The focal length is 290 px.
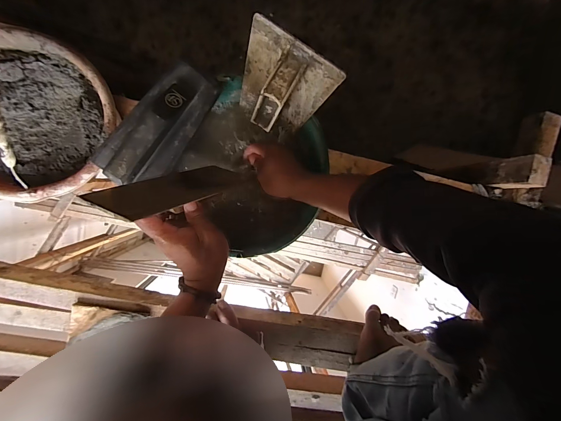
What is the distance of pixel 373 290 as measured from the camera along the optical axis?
268.3cm

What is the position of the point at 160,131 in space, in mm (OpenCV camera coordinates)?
(-152, -100, 374)

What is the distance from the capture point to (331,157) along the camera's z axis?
2.035 ft

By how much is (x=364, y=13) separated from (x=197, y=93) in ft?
4.827

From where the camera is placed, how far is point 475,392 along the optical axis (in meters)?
0.209

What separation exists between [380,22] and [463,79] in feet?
1.727

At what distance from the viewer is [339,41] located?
1595mm

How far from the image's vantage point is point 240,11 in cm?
144.9

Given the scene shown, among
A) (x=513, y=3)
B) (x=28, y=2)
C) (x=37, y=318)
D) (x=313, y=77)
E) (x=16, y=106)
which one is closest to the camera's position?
(x=313, y=77)

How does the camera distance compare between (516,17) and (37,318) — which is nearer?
(37,318)

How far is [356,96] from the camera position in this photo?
1.538m

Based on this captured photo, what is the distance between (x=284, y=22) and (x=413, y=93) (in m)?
0.817

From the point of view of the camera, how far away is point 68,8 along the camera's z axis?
139.9cm

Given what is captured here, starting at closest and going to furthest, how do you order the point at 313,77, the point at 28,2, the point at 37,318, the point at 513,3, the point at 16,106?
the point at 313,77, the point at 16,106, the point at 37,318, the point at 28,2, the point at 513,3

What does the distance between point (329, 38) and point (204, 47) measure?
67.8 cm

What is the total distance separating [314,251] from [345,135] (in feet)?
2.883

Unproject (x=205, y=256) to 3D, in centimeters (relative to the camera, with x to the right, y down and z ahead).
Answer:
(-9.1, 5.5, 35.5)

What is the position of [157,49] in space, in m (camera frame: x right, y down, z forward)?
(-0.621, -0.811, 1.480)

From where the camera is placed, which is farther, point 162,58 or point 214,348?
point 162,58

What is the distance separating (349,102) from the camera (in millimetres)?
1537

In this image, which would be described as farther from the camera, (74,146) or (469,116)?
(469,116)

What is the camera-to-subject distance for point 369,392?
1.291ft

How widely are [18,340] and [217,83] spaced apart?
2.166ft
